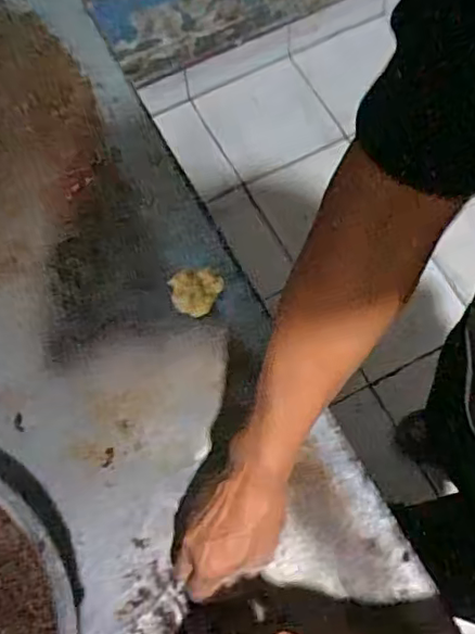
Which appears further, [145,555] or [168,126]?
[168,126]

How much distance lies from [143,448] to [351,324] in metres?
0.287

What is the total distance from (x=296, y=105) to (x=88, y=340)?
134.9cm

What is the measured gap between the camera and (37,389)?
65.2cm

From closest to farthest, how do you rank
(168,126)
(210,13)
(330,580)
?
(330,580) → (210,13) → (168,126)

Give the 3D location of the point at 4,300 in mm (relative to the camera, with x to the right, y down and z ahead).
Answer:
(-250, -14, 695)

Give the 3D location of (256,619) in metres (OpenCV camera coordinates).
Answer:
(0.018, 0.284, 0.559)

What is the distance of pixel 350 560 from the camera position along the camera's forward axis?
0.573m

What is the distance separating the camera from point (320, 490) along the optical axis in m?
0.600

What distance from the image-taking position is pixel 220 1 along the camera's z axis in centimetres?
144.2

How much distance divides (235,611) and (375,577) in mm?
136

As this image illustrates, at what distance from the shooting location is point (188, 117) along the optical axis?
5.589 ft

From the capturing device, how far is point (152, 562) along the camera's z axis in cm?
57.9

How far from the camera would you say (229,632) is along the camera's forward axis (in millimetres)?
554

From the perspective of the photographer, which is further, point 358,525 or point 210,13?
point 210,13

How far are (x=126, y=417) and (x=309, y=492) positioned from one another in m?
0.201

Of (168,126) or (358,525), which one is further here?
(168,126)

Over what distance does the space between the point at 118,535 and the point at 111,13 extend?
115.6cm

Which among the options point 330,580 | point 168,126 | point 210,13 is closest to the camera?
point 330,580

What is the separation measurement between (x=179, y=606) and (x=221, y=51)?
1.341 metres

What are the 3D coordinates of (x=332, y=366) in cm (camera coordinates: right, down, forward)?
(6.8, 3.7, 44.3)

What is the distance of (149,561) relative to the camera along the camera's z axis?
57.9 centimetres

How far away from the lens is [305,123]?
189.6 centimetres
